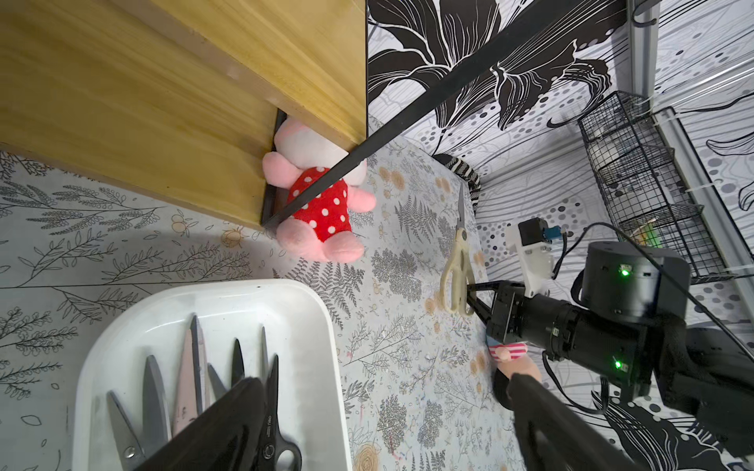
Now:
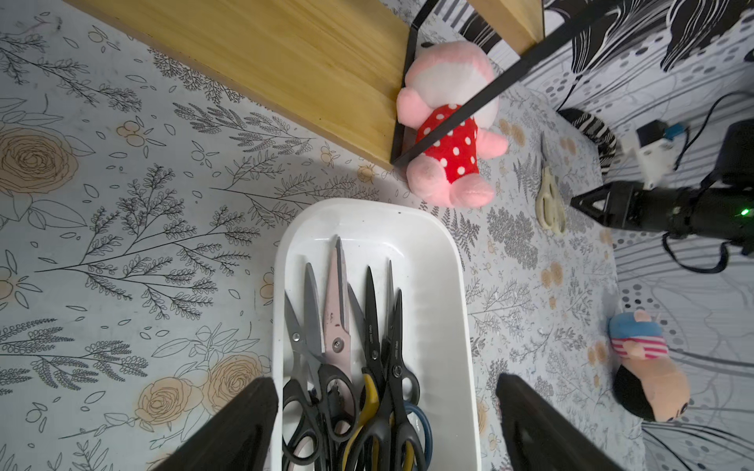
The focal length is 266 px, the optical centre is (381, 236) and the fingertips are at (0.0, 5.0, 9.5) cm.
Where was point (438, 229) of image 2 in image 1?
[307, 295]
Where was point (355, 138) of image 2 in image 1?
[215, 203]
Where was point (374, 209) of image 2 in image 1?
[230, 288]
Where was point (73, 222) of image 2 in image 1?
out of view
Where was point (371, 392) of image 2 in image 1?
out of view
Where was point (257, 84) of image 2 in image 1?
[72, 154]
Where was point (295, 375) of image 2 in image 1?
out of view
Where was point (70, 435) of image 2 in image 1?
out of view
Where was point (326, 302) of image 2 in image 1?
[178, 394]
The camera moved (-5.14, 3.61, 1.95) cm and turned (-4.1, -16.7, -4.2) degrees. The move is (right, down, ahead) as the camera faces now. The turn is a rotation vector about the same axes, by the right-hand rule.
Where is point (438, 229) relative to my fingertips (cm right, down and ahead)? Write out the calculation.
In image 1: (307, 295)
Lens distortion: small
With the camera's turn undone = (307, 295) rotated by (4.1, 16.7, 4.2) degrees = (384, 271)
Disparity in x = 384 − 438 = -54 px
Pixels from centre = 384 − 381 = 3 px
Depth = (focal length × move right − pixels from centre × move ahead) ÷ disparity = (266 × (-5.14) − 3 × 1.95) ÷ (-54) = (-1367.24 − 5.85) ÷ (-54) = -1373.09 ÷ (-54) = 25.4 cm
Right of the camera = (x − centre x) × depth ÷ focal length = (438 − 381) × 25.4 ÷ 266 = 5.4 cm
Down from the camera = (y − centre y) × depth ÷ focal length = (229 − 236) × 25.4 ÷ 266 = -0.7 cm
Offset = (right, down, depth) − fingertips = (5.4, -0.7, 25.4) − (0.0, 5.0, 9.5) = (5.4, -5.7, 15.9) cm
Between the fingers? no
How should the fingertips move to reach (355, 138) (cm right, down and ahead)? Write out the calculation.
In image 1: (215, 203)
Lens distortion: small
With the camera's turn undone = (215, 203) rotated by (4.1, 16.7, 4.2) degrees = (310, 180)
Disparity in x = 310 − 355 = -45 px
Pixels from centre = 310 − 381 = -71 px
Depth = (focal length × move right − pixels from centre × move ahead) ÷ disparity = (266 × (-5.14) − (-71) × 1.95) ÷ (-45) = (-1367.24 − (-138.45)) ÷ (-45) = -1228.79 ÷ (-45) = 27.3 cm
Right of the camera ≈ -2.7 cm
Down from the camera ≈ -9.5 cm
Offset = (right, down, depth) − fingertips = (-2.7, -9.5, 27.3) − (0.0, 5.0, 9.5) = (-2.7, -14.5, 17.8) cm
Between the fingers? no
